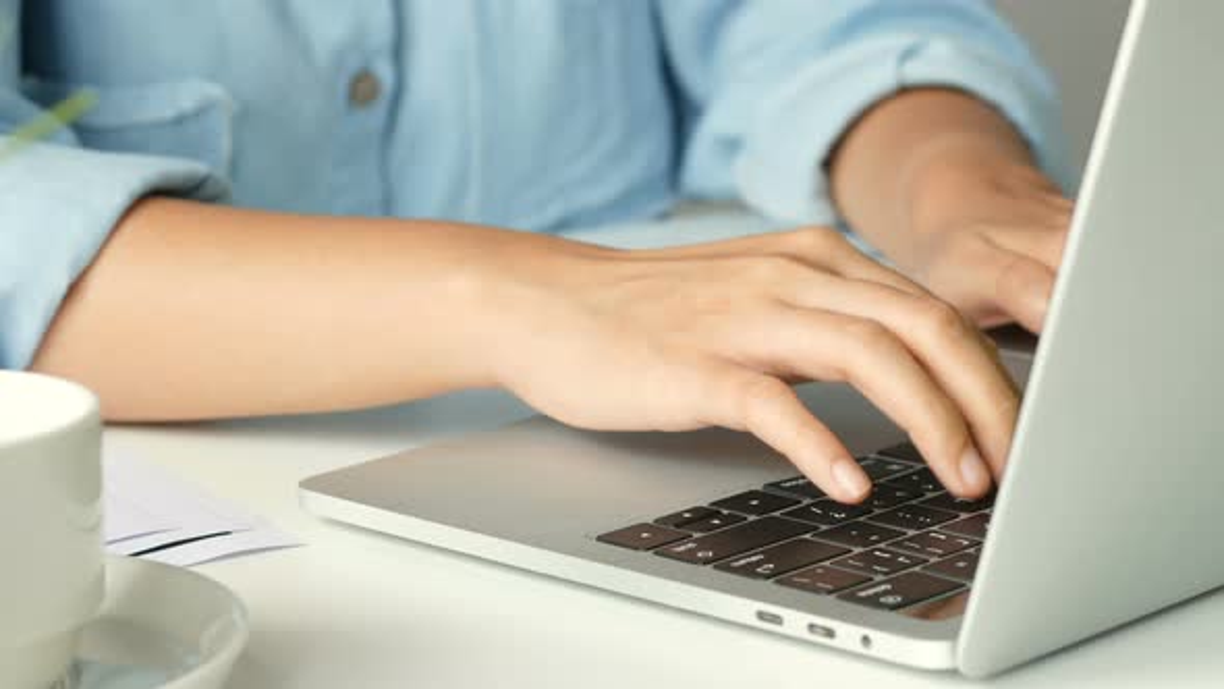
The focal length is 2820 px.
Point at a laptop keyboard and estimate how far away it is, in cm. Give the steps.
Location: (835, 534)
Opposite edges: (598, 538), (984, 534)
Size in the image = √((984 − 598)² + (538 − 534)²) = 386 px
Physical size ≈ 10.5 cm
Depth = focal length × physical size ÷ size in the image = 2820 × 10.5 ÷ 386 = 76.7 cm
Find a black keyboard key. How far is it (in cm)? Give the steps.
Location: (735, 540)
Opposite edges: (656, 553), (810, 526)
Size in the image = √((810 − 656)² + (553 − 526)²) = 156 px
Physical size ≈ 4.2 cm
Depth = focal length × physical size ÷ size in the image = 2820 × 4.2 ÷ 156 = 75.9 cm
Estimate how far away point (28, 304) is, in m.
0.930
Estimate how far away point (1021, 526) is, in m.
0.667
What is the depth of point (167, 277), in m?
0.932
